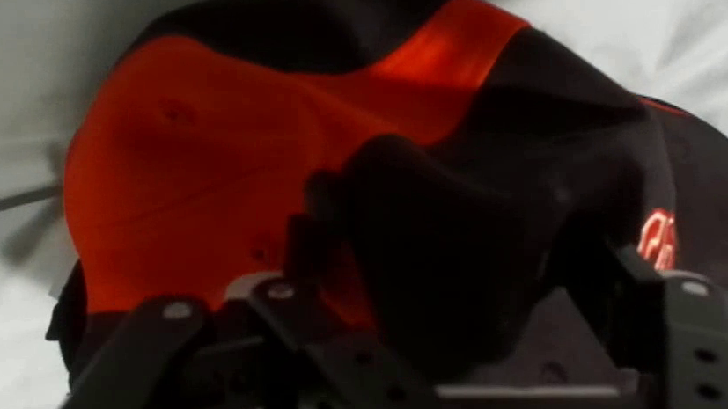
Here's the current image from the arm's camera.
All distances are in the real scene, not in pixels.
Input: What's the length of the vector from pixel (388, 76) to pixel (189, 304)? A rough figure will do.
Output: 9 centimeters.
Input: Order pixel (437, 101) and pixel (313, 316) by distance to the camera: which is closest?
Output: Pixel (313, 316).
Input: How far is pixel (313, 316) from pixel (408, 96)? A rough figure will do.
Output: 8 centimeters.
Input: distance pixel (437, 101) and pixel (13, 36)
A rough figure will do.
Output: 14 centimeters.
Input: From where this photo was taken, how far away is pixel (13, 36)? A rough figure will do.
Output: 21 centimeters.
